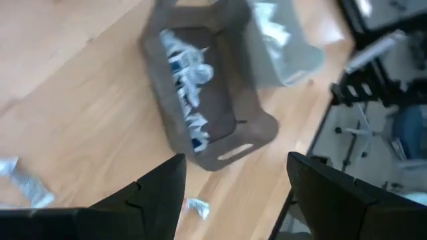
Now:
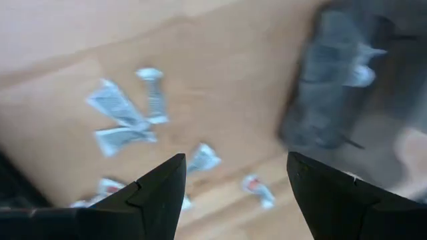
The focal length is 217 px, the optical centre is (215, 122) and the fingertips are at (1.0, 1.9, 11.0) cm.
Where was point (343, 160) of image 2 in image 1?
[242, 135]
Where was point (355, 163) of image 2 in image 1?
[252, 134]
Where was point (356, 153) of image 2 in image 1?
[249, 127]
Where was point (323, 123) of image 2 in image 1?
[204, 119]
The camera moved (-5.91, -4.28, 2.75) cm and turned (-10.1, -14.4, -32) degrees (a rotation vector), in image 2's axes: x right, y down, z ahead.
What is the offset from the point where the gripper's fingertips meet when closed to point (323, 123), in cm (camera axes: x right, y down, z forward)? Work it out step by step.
In image 1: (204, 119)
Lens distortion: small
Corrected for the turn = (204, 119) rotated by (10.1, 14.4, 32) degrees = (271, 91)
Parallax in x = 271 − 323 = -52 px
Pixels from centre = 271 − 215 = 56 px
Depth = (focal length × move right − pixels from centre × move ahead) / parallax = (217 × (-5.91) − 56 × 2.75) / (-52) = (-1282.47 − 154) / (-52) = -1436.47 / (-52) = 27.6 cm
Right of the camera ≈ 14.0 cm
Down from the camera ≈ 0.1 cm
Offset = (right, down, depth) − fingertips = (14.0, 0.1, 27.6) − (1.0, 1.9, 11.0) = (13.0, -1.8, 16.6) cm
Between the fingers? no
